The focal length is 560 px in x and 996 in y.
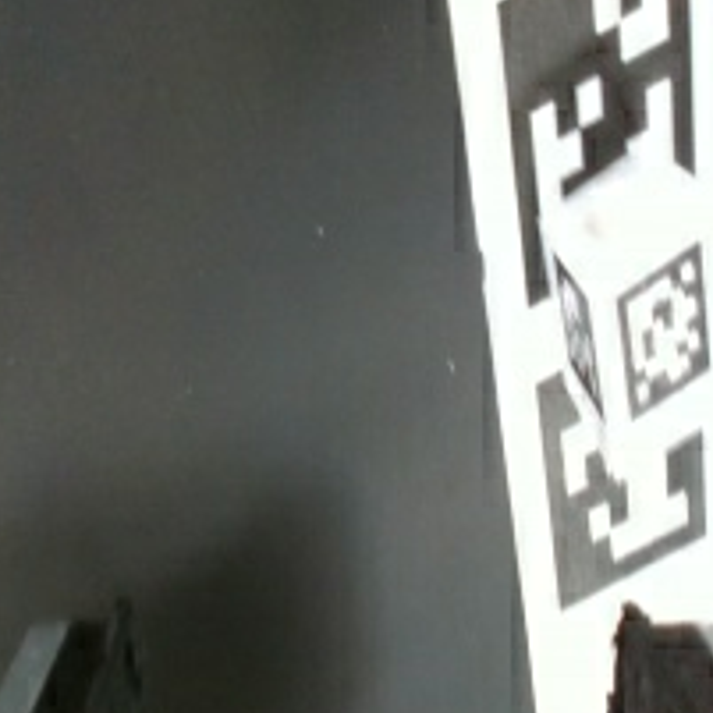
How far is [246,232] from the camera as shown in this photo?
5.79 inches

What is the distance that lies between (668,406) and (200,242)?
0.118m

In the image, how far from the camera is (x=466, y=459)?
0.551 ft

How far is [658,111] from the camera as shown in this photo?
14.9 cm

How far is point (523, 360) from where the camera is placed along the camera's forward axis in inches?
6.38

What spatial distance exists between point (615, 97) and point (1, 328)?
16.5 cm

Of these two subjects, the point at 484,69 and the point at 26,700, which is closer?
the point at 26,700

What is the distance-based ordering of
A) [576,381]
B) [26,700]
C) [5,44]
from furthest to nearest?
[576,381]
[5,44]
[26,700]

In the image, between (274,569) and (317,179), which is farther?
(274,569)

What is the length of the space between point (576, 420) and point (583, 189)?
40 millimetres

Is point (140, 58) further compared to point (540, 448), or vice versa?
point (540, 448)

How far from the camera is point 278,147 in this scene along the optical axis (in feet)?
0.468

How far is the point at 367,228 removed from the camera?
0.150m

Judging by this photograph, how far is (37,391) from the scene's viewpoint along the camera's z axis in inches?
5.98

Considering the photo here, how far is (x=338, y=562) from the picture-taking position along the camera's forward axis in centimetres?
17.2

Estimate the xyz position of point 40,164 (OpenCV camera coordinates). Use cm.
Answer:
(-7.9, -2.7, 13.9)

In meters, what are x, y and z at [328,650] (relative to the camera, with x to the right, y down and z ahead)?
(-0.009, 0.053, 0.180)

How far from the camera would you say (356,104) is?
0.466 feet

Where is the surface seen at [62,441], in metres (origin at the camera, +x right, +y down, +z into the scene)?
(-0.082, 0.013, 0.156)

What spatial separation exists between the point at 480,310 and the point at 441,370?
0.014 m

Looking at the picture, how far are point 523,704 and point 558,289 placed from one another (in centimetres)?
8.6

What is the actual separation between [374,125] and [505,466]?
0.071 meters

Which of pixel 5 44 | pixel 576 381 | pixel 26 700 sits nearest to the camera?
pixel 26 700
